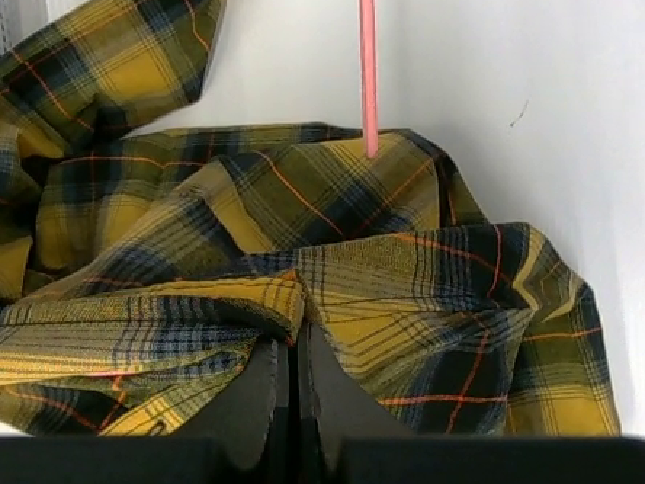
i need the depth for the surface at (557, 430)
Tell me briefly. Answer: In this image, the depth of the surface at (557, 430) is roughly 420 mm.
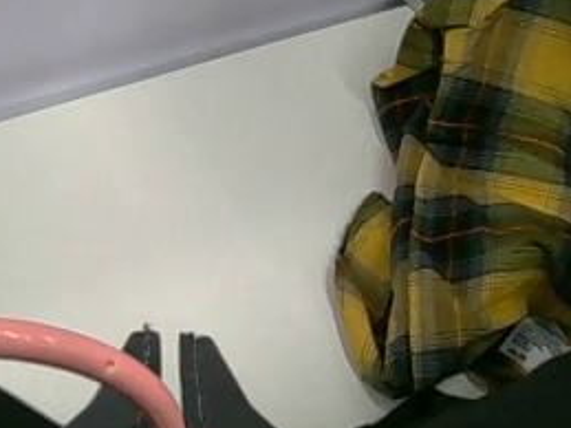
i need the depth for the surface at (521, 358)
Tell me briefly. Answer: In this image, the depth of the surface at (521, 358) is roughly 583 mm.
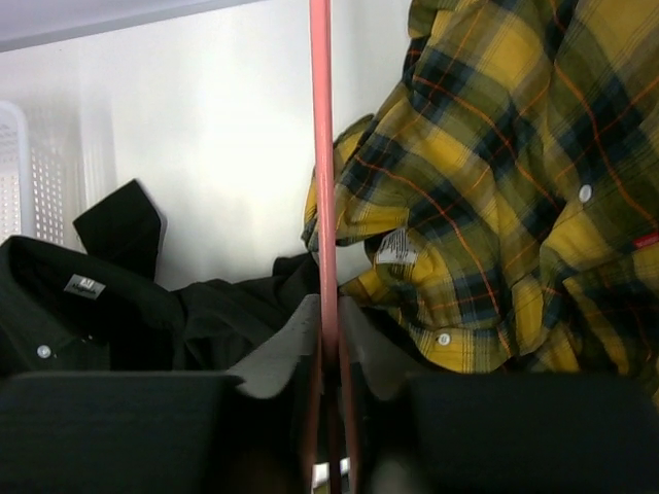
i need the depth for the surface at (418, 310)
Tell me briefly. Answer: In this image, the depth of the surface at (418, 310) is roughly 439 mm.
